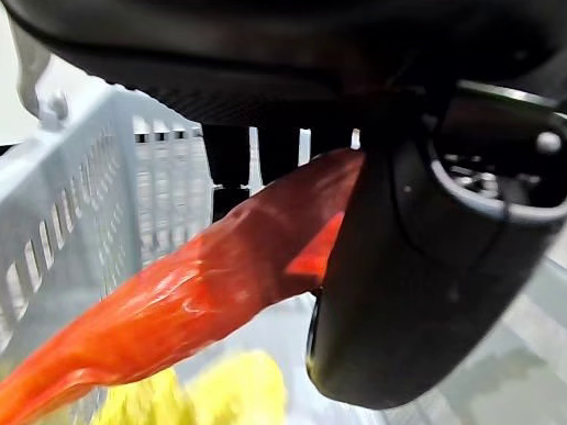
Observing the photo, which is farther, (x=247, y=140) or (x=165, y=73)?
(x=247, y=140)

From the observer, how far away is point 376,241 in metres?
0.059

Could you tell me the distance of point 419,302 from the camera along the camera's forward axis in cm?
6.0

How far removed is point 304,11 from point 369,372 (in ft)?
0.240

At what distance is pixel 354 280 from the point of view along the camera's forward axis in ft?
0.220

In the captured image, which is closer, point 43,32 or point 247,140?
point 43,32

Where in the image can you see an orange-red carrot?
(195, 297)

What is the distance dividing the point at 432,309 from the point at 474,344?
0.014 m

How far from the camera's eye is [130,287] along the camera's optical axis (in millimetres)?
100

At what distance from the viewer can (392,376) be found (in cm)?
7.4

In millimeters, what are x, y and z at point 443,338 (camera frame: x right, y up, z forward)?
(32, -25, 64)

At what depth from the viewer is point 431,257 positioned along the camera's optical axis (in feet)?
0.177

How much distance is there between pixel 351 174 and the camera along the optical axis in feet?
0.321

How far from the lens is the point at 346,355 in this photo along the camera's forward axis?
0.251 feet

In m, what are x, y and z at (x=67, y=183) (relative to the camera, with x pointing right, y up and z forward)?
(-0.122, 0.016, 0.198)

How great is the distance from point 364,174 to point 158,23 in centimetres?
4.2

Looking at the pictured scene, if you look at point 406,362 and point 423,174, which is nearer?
point 423,174
